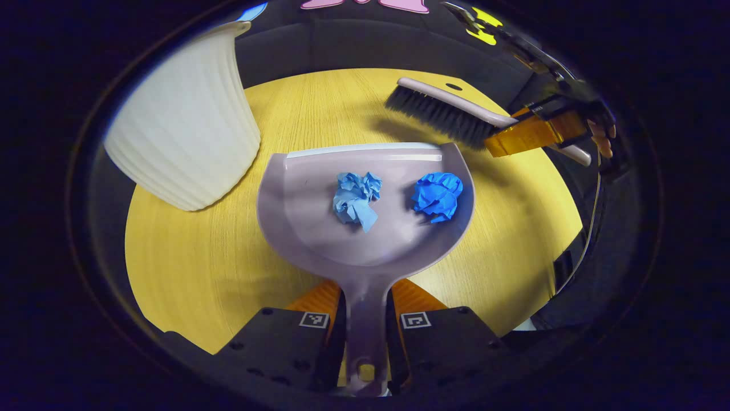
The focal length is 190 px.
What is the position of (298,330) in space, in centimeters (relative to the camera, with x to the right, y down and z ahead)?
(-2.9, 6.1, 6.0)

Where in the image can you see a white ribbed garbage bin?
(188, 125)

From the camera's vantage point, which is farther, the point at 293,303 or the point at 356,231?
the point at 356,231

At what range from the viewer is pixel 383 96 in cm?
24.9

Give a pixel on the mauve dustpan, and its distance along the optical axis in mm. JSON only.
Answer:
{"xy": [319, 228], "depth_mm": 149}

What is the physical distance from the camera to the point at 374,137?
0.664 feet

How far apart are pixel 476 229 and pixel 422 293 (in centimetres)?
9.8

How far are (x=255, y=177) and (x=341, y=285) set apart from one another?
15.7cm

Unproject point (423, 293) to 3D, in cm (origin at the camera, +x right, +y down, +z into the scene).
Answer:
(3.6, 5.8, 9.6)

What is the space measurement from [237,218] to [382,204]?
14.4 centimetres

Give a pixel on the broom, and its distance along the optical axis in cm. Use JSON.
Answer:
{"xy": [450, 111], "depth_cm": 13.9}

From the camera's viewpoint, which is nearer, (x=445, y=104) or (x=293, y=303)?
(x=293, y=303)

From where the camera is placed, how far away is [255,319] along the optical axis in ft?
0.20

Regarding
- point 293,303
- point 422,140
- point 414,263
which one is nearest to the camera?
point 293,303

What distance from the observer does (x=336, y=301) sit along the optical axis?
0.09 meters

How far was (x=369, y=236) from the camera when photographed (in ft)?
0.48

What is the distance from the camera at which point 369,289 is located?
10.5 centimetres

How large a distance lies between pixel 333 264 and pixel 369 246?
0.108 feet

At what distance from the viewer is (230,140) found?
0.12 metres

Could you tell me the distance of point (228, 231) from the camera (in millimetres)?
145
